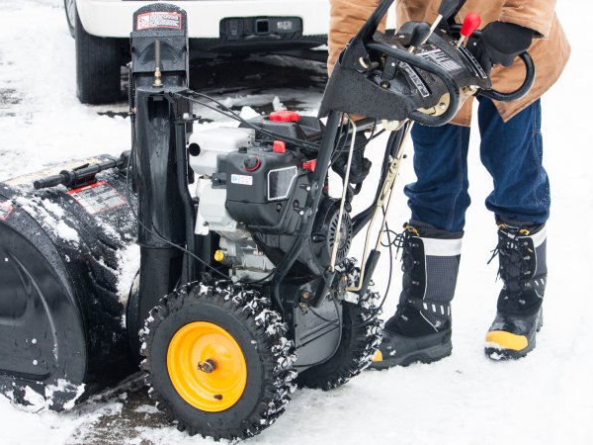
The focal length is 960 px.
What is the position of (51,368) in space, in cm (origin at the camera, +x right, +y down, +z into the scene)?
(-71, 42, 280)

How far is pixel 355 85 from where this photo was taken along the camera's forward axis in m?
2.38

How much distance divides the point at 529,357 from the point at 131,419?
1.40 metres

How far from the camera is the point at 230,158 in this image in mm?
2553

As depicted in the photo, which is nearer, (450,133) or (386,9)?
(386,9)

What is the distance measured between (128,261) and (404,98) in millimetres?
1087

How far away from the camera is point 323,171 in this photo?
2.53 metres

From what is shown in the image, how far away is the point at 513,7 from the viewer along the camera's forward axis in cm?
272

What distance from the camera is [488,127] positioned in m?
3.21

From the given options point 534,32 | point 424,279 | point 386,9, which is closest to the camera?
point 386,9

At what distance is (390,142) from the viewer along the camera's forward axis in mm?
2832

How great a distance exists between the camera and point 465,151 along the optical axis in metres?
3.28

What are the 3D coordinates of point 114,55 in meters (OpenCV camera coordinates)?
(-1.17, -1.07, 6.18)

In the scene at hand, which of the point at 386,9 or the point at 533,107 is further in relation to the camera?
the point at 533,107

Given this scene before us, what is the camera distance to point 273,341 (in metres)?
2.57

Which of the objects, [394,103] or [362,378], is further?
[362,378]

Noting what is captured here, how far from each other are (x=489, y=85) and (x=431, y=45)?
0.21 meters

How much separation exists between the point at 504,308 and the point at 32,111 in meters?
3.87

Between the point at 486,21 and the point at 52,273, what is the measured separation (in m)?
1.53

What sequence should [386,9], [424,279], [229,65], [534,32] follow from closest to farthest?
[386,9], [534,32], [424,279], [229,65]

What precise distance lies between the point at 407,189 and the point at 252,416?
1.13 m

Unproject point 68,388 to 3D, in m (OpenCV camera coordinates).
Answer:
(-0.66, 0.48, 2.78)

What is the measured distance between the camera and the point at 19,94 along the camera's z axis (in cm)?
676
